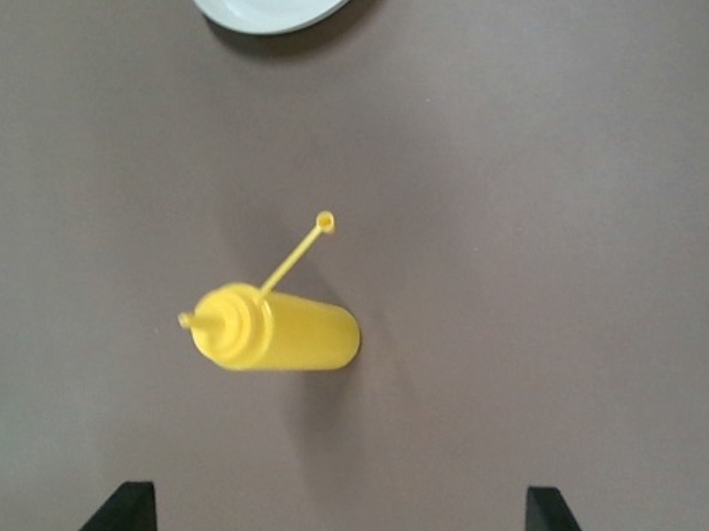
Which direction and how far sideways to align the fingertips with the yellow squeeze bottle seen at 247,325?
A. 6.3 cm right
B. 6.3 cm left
B.
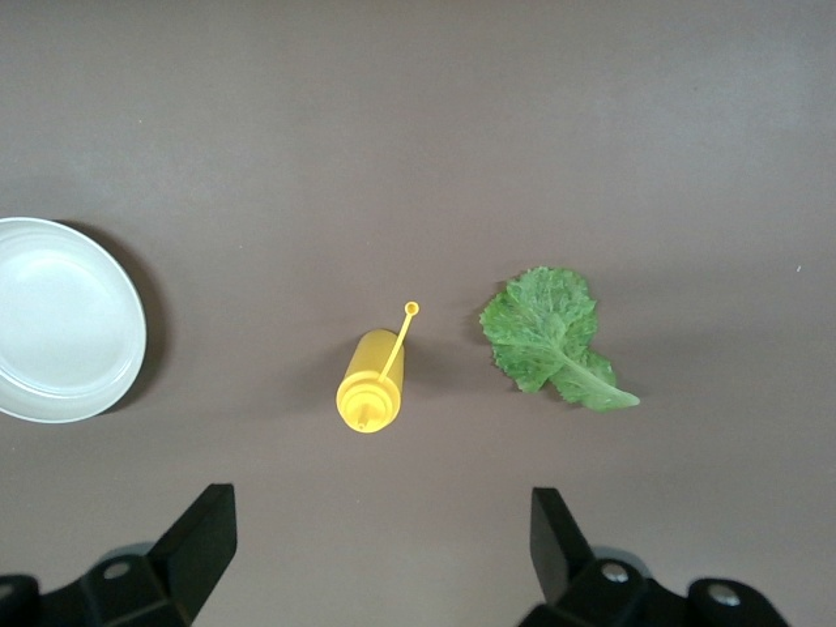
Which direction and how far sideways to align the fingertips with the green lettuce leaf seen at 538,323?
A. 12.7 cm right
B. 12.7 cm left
A.
